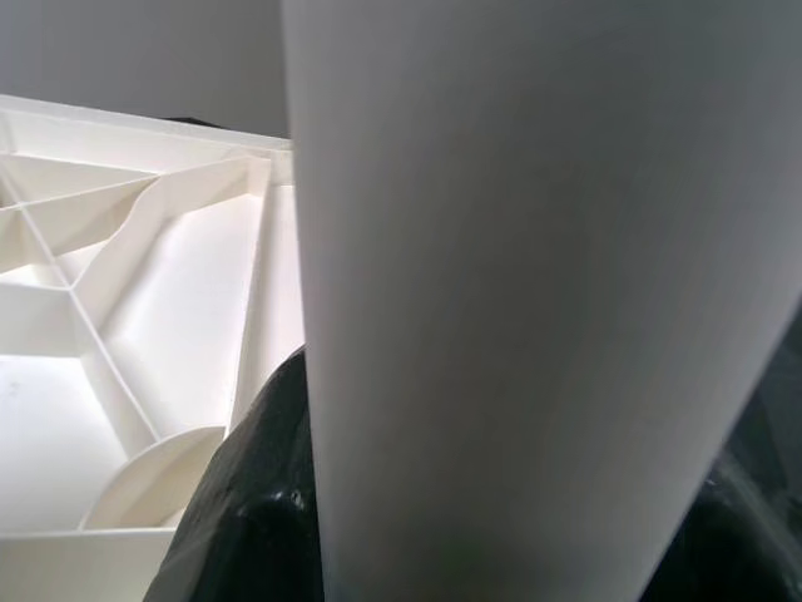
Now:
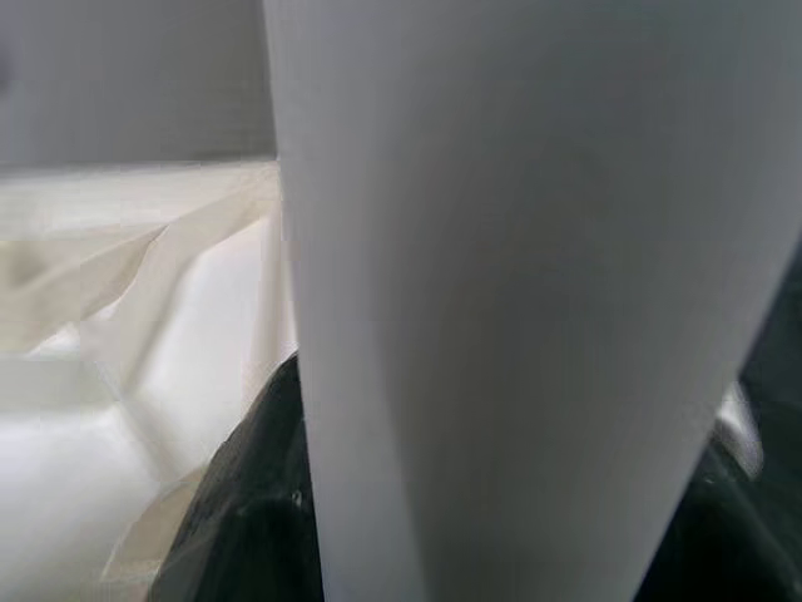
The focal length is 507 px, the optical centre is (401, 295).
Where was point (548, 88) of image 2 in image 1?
out of view
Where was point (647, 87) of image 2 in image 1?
out of view
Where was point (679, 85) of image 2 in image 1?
out of view
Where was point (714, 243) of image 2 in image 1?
out of view
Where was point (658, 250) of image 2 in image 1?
out of view
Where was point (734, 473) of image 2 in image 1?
on the gripper
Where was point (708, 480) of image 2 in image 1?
on the gripper
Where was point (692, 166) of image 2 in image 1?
out of view
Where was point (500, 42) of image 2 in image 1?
out of view
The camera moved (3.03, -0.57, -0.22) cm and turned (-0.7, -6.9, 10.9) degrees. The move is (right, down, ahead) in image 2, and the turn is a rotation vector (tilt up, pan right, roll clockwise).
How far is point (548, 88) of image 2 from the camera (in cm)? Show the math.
In image 1: out of view, so can't triangulate
Depth ≈ 4.3 cm
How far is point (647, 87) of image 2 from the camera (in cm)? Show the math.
In image 1: out of view, so can't triangulate
Depth ≈ 4.3 cm
